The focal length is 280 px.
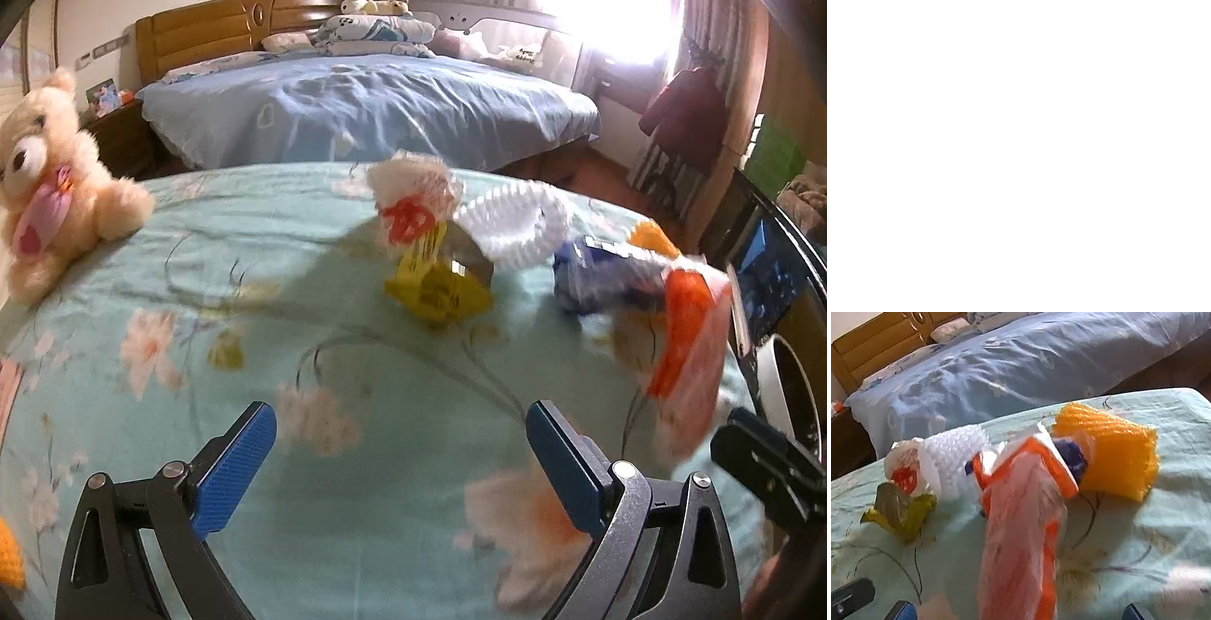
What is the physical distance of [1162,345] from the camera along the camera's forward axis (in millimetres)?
865

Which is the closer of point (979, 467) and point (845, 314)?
point (979, 467)

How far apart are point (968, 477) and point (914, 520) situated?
0.265ft

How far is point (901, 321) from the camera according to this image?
2180 millimetres

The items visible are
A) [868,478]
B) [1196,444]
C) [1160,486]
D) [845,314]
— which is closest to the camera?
[1160,486]

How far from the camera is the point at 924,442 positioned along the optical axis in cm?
23.3

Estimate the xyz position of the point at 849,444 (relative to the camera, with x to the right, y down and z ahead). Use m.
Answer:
(-1.357, -0.238, 1.963)

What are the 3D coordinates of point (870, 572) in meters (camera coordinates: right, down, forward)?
(-0.150, 0.099, 0.236)

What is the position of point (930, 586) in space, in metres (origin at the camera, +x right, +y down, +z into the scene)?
(-0.070, 0.091, 0.196)

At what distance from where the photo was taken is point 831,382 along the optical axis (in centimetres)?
201.2

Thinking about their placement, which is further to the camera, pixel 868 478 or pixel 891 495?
pixel 868 478

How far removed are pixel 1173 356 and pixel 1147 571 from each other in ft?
3.64

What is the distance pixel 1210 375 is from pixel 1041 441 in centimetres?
166.2

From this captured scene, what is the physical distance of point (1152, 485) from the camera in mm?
200

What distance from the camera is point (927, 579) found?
0.20 meters

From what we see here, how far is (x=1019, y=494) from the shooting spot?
130 mm

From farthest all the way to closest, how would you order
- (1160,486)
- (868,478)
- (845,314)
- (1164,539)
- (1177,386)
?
(845,314) > (1177,386) > (868,478) > (1160,486) > (1164,539)

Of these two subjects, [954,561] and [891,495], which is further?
[891,495]

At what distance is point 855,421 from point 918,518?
2.12m

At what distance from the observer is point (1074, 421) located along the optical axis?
20.0cm

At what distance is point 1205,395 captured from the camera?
1239mm

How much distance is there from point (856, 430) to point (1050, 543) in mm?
2287

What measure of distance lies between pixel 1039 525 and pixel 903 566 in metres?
0.16
